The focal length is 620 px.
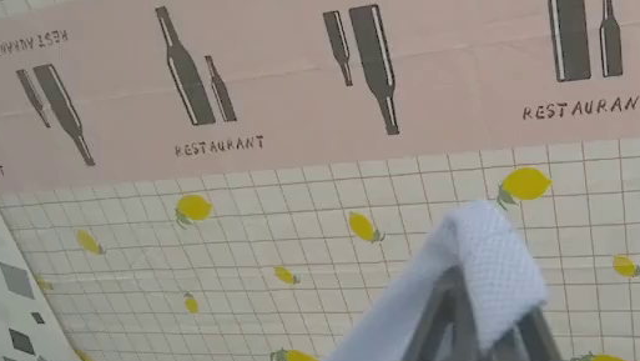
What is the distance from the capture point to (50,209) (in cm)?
130.7

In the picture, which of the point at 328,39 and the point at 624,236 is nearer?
the point at 624,236

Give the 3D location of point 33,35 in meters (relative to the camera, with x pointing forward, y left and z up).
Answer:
(1.137, 0.450, 0.231)

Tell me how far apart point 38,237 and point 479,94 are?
95.8cm

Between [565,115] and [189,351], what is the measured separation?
909 millimetres

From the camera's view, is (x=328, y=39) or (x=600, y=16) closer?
(x=600, y=16)

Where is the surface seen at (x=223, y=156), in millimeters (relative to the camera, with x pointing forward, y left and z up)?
(1070, 147, 37)

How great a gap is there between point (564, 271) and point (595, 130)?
8.89 inches

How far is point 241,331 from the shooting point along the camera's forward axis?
4.043ft

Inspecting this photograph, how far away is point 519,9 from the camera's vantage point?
2.523 ft

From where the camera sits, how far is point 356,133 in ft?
3.098

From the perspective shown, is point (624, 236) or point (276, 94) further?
point (276, 94)

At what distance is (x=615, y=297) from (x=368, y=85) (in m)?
0.485

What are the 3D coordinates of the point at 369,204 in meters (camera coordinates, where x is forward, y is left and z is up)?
(0.983, -0.083, -0.037)

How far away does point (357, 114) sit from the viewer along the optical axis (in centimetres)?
93.2

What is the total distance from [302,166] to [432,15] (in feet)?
1.061

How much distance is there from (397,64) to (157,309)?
0.736 meters

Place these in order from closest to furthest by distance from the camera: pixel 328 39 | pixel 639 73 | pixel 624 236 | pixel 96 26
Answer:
pixel 639 73
pixel 624 236
pixel 328 39
pixel 96 26

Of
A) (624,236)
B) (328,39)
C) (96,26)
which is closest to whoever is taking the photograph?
(624,236)

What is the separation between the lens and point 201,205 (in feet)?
3.731

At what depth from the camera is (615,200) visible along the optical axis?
795 millimetres

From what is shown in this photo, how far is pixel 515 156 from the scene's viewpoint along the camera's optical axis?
0.841 m

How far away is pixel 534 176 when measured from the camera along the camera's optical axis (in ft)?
2.755
